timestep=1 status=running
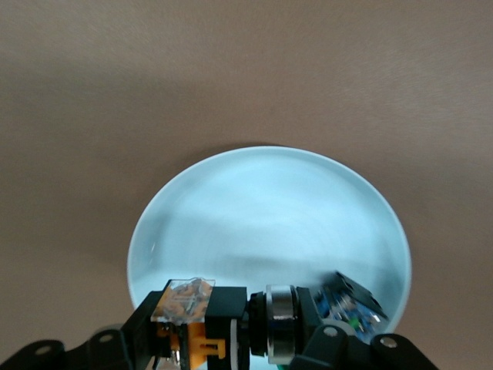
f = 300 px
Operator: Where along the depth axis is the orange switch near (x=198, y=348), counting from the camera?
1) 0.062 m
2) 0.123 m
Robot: 2)
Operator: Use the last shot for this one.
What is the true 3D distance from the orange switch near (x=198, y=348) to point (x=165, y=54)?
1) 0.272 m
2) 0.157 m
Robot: 2)
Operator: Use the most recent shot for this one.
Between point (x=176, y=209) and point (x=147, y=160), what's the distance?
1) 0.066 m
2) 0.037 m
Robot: 2)
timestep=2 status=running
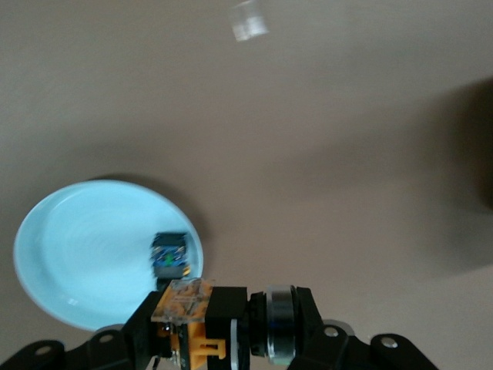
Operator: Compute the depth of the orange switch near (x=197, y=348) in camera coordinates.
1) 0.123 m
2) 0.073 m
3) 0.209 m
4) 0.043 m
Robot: 1)
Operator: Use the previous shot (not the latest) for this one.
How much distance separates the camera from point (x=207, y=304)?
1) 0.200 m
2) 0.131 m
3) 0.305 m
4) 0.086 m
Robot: 2)
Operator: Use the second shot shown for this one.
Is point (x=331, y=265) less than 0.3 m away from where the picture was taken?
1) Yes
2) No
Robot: 2)
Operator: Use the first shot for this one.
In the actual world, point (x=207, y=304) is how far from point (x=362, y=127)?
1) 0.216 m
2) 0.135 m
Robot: 2)
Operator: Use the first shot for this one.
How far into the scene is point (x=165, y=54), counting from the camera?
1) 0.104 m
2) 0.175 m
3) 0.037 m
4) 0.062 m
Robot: 2)
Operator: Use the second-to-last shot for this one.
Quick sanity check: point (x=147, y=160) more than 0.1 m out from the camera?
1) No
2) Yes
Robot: 2)
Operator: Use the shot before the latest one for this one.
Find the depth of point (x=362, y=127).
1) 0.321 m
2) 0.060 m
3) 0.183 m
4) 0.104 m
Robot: 3)
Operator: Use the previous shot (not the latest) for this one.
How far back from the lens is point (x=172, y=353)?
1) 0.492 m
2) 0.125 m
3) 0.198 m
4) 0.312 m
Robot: 2)
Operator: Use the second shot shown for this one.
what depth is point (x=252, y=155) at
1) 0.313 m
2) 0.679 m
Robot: 1)
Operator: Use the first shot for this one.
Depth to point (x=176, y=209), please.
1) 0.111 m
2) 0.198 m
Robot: 2)
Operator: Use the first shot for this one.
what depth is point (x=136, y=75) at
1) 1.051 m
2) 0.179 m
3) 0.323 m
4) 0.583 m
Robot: 2)
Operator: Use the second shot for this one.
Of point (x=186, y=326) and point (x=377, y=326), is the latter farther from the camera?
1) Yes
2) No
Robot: 1)
